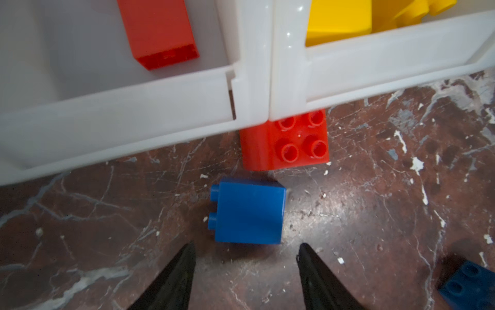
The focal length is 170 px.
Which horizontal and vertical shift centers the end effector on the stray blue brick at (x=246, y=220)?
0.0 in right, 0.5 in up
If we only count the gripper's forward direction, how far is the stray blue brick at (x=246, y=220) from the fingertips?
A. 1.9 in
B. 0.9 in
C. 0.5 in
C.
